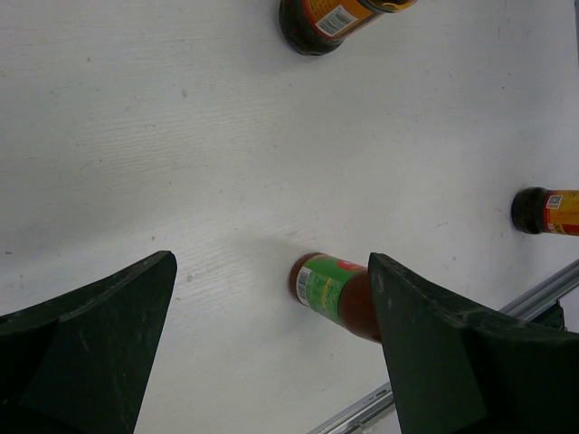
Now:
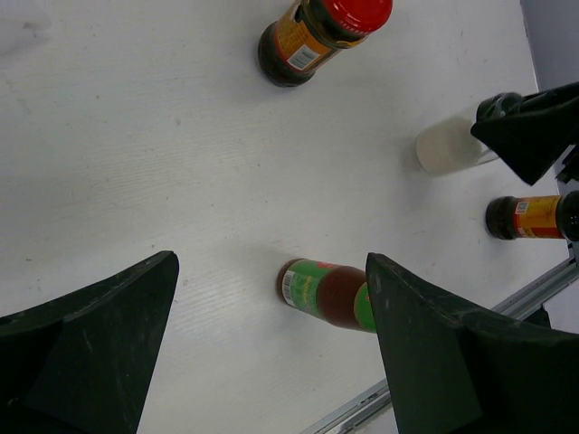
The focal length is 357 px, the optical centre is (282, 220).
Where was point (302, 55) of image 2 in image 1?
[335, 18]
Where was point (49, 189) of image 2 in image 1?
[31, 170]
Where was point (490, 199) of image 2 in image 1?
[518, 189]
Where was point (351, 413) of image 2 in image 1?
[359, 412]
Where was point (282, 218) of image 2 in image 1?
[299, 207]
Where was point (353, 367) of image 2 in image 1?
[364, 366]
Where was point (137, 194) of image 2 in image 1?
[136, 178]
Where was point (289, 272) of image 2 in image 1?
[304, 269]
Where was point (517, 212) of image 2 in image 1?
[548, 206]
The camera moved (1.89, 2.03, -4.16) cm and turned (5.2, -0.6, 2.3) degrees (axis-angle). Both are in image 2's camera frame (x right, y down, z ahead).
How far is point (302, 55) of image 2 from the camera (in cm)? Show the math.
Match in image 1: (335, 18)
Lens distortion: small
Corrected for the turn = (335, 18) rotated by (-5.2, 0.6, -2.3) degrees = (329, 57)
Disparity in x = 329 - 302 = 27 px
Pixels from centre = 329 - 282 = 47 px
Depth = (focal length × move right - pixels from centre × move ahead) / disparity = (357 × 1.89 - 47 × (-4.16)) / 27 = (674.73 - (-195.52)) / 27 = 870.25 / 27 = 32.2 cm
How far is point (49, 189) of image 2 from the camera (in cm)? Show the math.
Match in image 1: (31, 170)
Lens distortion: small
Corrected for the turn = (31, 170) rotated by (-5.2, 0.6, -2.3) degrees = (37, 213)
Disparity in y = 213 - 189 = 24 px
Pixels from centre = 213 - 220 = -7 px
Depth = (focal length × move down - pixels from centre × move ahead) / disparity = (357 × 2.03 - (-7) × (-4.16)) / 24 = (724.71 - 29.12) / 24 = 695.59 / 24 = 29.0 cm
